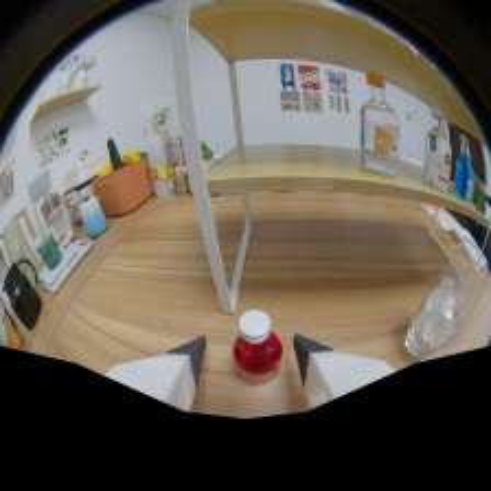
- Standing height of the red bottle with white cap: 98 mm
